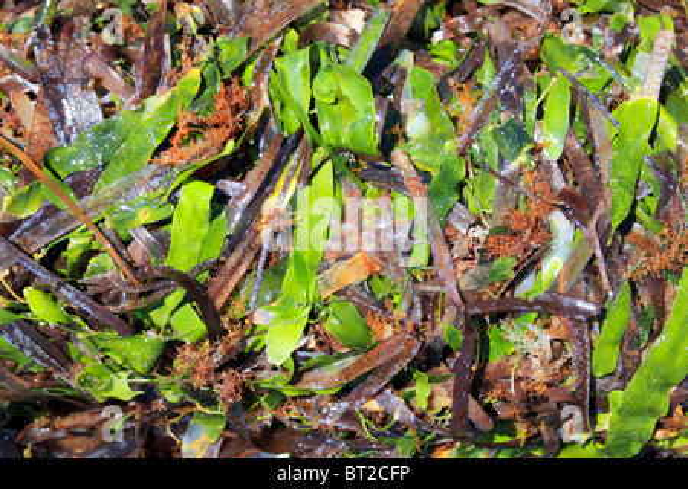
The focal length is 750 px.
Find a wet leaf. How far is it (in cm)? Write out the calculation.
Position in the image: (630, 155)
Opposite edges: (613, 228), (642, 98)
Apparent size = √((642 - 613)² + (228 - 98)²) = 133 px
Actual size ≈ 9.0 cm
Distance = focal length × actual size / apparent size = 750 × 9.0 / 133 = 50.8 cm
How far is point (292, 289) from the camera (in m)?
0.499
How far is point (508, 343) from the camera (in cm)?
51.4
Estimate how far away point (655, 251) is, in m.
0.505
